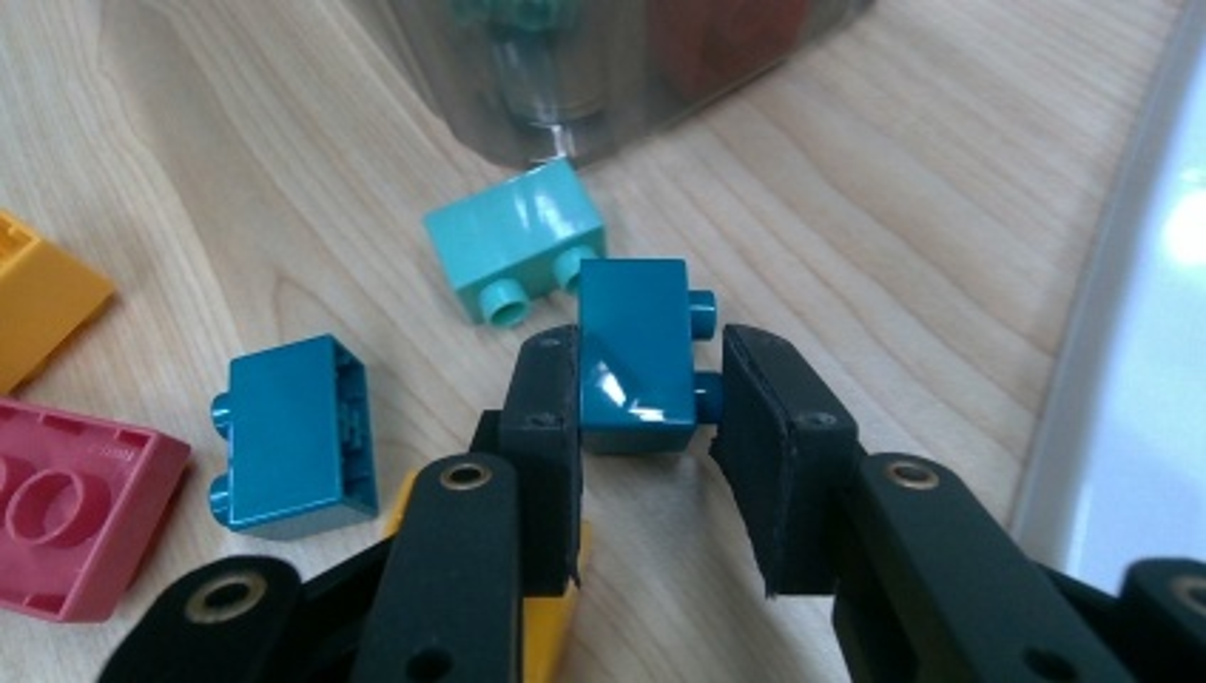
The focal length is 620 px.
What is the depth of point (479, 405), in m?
0.121
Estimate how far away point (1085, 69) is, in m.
0.145
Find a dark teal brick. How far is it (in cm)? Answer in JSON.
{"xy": [632, 357], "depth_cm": 9.0}
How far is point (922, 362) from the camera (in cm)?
11.8
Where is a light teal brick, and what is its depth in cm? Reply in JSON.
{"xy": [519, 243], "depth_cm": 11.9}
